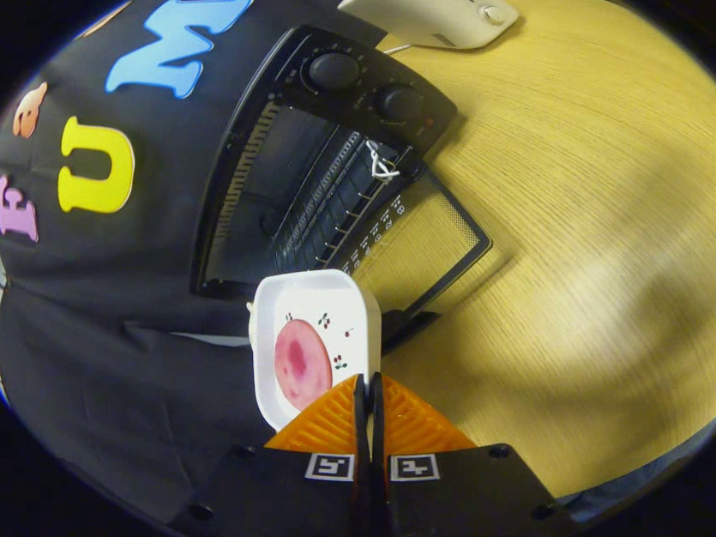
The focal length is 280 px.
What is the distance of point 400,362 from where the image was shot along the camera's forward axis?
0.789 ft

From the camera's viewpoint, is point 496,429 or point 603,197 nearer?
point 603,197

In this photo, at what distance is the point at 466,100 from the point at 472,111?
21 millimetres

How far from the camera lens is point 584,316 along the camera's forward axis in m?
0.122

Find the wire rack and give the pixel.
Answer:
(334, 203)

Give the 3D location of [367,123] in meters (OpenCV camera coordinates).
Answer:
(0.006, -0.137, 0.199)

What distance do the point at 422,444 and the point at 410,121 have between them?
251mm

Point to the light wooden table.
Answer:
(609, 208)

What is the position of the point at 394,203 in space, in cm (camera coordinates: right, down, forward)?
(3.3, -6.7, 24.2)

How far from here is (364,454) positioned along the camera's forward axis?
71mm

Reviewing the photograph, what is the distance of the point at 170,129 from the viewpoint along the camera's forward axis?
0.463m

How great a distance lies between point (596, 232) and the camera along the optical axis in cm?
12.1

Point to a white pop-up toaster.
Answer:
(433, 3)

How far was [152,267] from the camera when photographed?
0.701 m

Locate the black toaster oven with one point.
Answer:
[249, 199]

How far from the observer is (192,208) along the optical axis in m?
0.641

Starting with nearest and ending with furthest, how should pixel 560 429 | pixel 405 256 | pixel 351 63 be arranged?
pixel 560 429 < pixel 351 63 < pixel 405 256

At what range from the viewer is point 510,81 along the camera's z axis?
170 millimetres

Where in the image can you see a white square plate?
(334, 310)

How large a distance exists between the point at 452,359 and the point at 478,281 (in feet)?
0.240

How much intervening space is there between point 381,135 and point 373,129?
10 mm

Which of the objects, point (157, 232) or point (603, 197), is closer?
point (603, 197)
